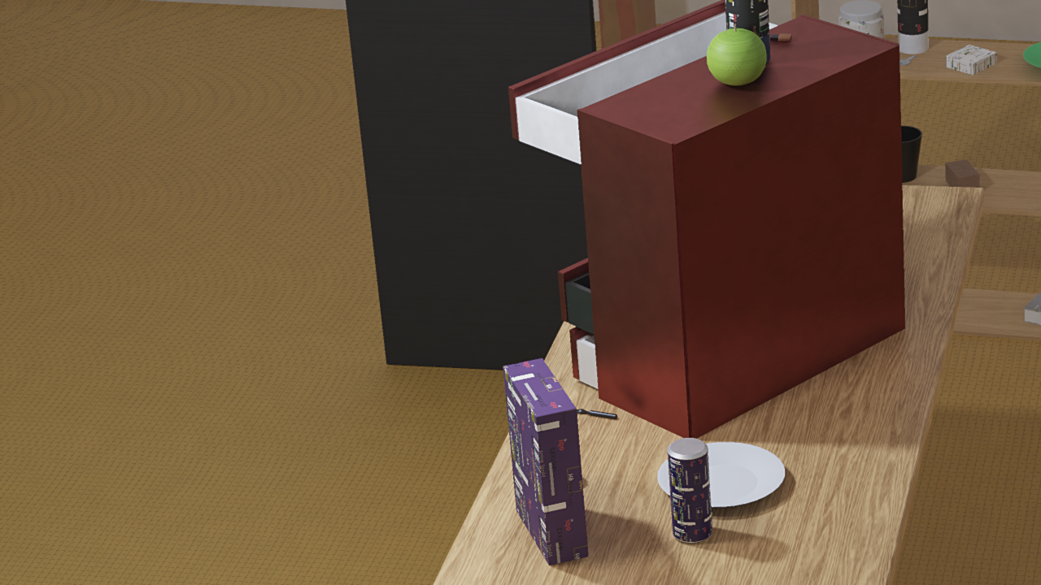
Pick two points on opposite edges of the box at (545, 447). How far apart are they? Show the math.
Real size ~ 26.8 cm
Opposite edges: (537, 359), (556, 563)
Apparent size = sqrt((556 - 537)**2 + (563 - 359)**2) = 205 px
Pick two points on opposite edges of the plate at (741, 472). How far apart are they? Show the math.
Real size ~ 10.2 cm
Opposite edges: (710, 475), (784, 469)
Apparent size = sqrt((784 - 710)**2 + (475 - 469)**2) = 74 px
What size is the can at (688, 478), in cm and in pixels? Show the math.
Real size ~ 14.2 cm
Opposite edges: (686, 438), (693, 543)
Apparent size = sqrt((693 - 686)**2 + (543 - 438)**2) = 105 px
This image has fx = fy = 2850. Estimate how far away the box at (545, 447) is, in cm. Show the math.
Depth = focal length * real size / apparent size = 2850 * 26.8 / 205 = 372.6 cm
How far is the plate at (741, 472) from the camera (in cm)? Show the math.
Depth = focal length * real size / apparent size = 2850 * 10.2 / 74 = 392.8 cm
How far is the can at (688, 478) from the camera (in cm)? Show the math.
Depth = focal length * real size / apparent size = 2850 * 14.2 / 105 = 385.4 cm
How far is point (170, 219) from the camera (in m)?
6.572
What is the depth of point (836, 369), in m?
4.134
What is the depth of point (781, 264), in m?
3.998
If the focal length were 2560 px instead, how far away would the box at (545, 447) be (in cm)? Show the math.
Depth = focal length * real size / apparent size = 2560 * 26.8 / 205 = 334.7 cm
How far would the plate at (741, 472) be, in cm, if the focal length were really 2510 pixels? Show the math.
Depth = focal length * real size / apparent size = 2510 * 10.2 / 74 = 346.0 cm
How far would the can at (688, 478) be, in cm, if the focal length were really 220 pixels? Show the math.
Depth = focal length * real size / apparent size = 220 * 14.2 / 105 = 29.8 cm
